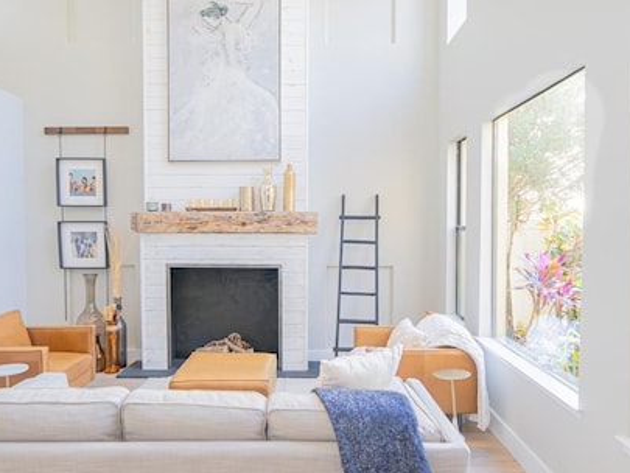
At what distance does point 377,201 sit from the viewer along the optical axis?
19.8 ft

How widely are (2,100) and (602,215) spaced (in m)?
5.76

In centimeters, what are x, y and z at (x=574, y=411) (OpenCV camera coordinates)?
(131, 88, 275)

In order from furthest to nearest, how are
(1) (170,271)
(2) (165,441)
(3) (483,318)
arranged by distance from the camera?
(1) (170,271) > (3) (483,318) > (2) (165,441)

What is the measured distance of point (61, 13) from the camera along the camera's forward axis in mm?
6070

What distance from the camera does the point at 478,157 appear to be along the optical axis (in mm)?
4433

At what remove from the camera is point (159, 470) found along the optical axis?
2.12m

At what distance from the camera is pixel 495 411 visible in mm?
4050

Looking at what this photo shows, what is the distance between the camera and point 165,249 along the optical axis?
564 cm

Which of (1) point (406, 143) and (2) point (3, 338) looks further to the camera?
(1) point (406, 143)

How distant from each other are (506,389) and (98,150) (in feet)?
15.9

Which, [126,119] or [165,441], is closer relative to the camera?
[165,441]

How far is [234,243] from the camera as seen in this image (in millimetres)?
5647

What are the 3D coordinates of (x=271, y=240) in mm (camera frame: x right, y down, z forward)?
(-451, 40, 5648)

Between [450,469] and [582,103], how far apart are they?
2016 mm

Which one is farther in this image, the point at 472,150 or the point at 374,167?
the point at 374,167

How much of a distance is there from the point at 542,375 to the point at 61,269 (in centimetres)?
510

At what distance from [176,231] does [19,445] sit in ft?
11.5

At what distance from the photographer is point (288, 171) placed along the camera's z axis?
5.65 m

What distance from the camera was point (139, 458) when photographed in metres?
2.12

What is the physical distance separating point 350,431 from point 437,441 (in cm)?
38

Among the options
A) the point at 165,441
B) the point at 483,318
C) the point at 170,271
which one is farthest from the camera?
the point at 170,271

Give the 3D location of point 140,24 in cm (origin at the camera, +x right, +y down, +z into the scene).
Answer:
(-192, -234, 605)
